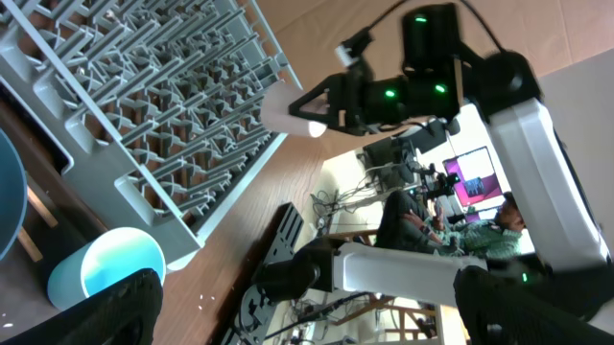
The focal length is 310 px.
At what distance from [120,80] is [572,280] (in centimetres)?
52.2

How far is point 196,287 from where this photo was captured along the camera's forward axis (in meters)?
0.435

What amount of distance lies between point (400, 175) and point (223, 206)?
97.57 inches

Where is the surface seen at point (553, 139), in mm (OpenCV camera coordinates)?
(257, -35, 326)

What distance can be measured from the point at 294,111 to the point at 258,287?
0.946 ft

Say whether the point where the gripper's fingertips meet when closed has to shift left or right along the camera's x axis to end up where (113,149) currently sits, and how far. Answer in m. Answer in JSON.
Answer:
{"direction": "left", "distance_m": 0.190}

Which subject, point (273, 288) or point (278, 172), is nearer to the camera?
point (273, 288)

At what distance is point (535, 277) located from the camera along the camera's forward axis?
347mm

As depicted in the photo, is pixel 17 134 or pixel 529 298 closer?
pixel 529 298

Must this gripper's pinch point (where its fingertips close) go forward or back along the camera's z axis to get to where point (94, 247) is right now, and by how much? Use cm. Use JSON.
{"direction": "forward", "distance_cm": 17.7}

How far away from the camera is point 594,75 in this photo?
8.465 feet

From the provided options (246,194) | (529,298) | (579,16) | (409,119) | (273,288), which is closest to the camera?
(529,298)

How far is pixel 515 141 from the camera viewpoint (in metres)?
0.335

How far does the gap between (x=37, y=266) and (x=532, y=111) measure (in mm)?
513

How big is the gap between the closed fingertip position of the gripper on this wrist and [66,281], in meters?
0.274

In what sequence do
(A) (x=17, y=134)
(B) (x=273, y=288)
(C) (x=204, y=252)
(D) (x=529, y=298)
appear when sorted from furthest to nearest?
(B) (x=273, y=288)
(C) (x=204, y=252)
(A) (x=17, y=134)
(D) (x=529, y=298)

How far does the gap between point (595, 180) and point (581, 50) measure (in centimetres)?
297.6

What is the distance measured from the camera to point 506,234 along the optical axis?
1957mm

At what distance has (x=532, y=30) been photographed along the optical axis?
27.33 inches

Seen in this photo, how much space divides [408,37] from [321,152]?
0.618 meters

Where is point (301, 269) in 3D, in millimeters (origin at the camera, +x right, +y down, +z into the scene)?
(-11, 145, 466)

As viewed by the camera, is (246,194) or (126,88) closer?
(126,88)

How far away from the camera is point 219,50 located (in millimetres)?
559

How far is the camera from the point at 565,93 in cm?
267.6

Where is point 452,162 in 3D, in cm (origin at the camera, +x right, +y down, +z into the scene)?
(127.6, -9.4, 277.1)

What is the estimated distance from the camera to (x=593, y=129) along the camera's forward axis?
2.704 m

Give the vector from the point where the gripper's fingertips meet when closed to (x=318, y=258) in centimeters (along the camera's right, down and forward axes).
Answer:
(1.4, 9.2, 36.5)
